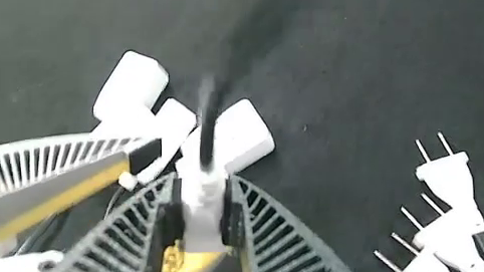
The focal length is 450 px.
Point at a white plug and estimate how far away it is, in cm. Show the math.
Location: (447, 175)
Edges: (439, 197), (468, 169)
Size in pixels = √((468 - 439)² + (197 - 169)²) = 40 px
Actual size ≈ 2.0 cm
Depth = focal length × actual size / size in pixels = 450 × 2.0 / 40 = 22.5 cm
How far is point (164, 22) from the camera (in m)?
0.346
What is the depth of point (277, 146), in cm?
26.4
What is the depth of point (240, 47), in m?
0.311
